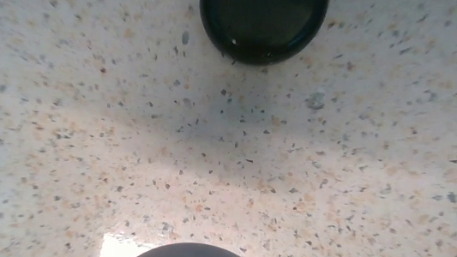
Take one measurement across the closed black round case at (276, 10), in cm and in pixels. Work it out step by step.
True size ≈ 4.8 cm
Edges: (200, 10), (327, 10)
Size in pixels = 327 - 200 = 127 px
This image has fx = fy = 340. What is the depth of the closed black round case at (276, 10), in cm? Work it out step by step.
Distance from the camera = focal length × true size / size in pixels = 340 × 4.8 / 127 = 12.9 cm
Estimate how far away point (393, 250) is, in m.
0.153
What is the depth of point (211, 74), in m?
0.151
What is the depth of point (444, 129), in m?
0.141
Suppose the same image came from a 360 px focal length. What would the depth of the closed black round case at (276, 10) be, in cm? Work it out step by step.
Distance from the camera = focal length × true size / size in pixels = 360 × 4.8 / 127 = 13.6 cm
